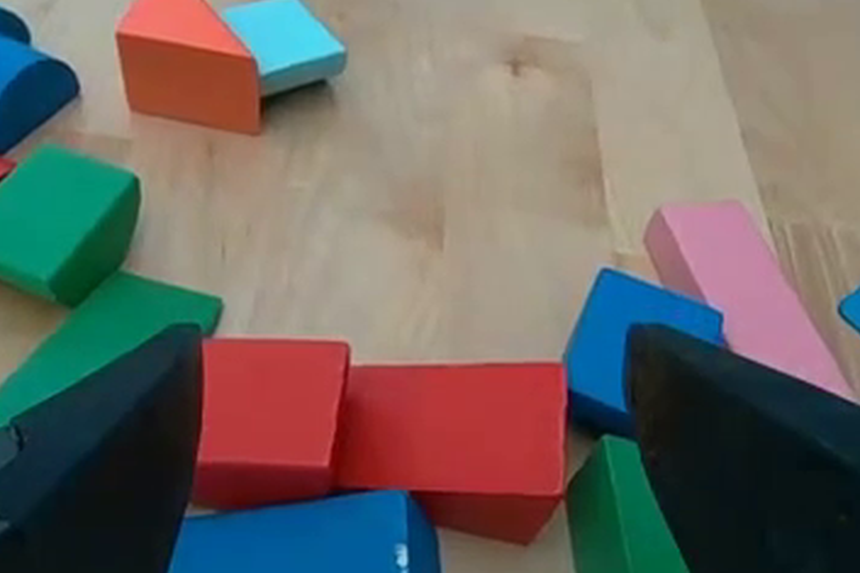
If a printer prints this photo starting from its top edge, which of the small blue block at (293, 45) or the green cube at (45, 235) gets printed first?
the small blue block
Looking at this photo, which side of the small blue block at (293, 45) holds the green cube at (45, 235), right or left?
left
If objects were handed over in order from the top of the image to the bottom, which of the green cube at (45, 235) or the small blue block at (293, 45) would be handed over last?
the green cube
If a bug swapped left and right in a detector, which object would it wrongly call the left one, the green cube at (45, 235) or the small blue block at (293, 45)?
the small blue block
